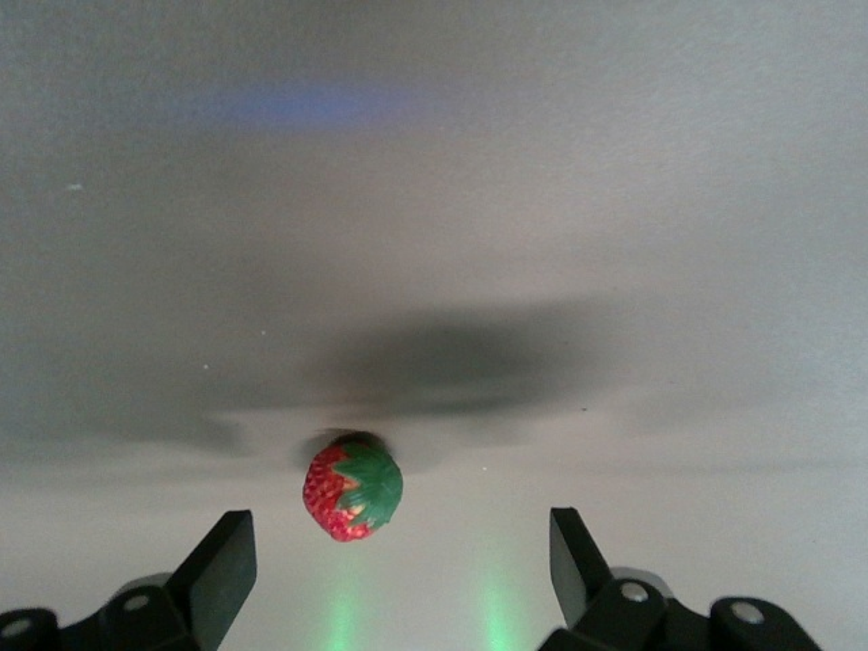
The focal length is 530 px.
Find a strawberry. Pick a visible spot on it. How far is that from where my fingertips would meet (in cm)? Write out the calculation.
Where the fingertips would meet: pixel (402, 518), depth ≈ 16.4 cm
Strawberry: pixel (354, 484), depth ≈ 16.6 cm
Forward = object depth − fingertip depth = 16.6 − 16.4 = 0.2 cm
Right of the fingertips ≈ -1.5 cm
Down from the fingertips ≈ -1.0 cm
Straight-line distance = √(forward² + right² + down²) = √(0.2² + (-1.5)² + (-1.0)²) = 1.8 cm
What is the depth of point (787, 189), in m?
0.12
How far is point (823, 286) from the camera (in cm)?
13.9
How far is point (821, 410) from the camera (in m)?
0.18
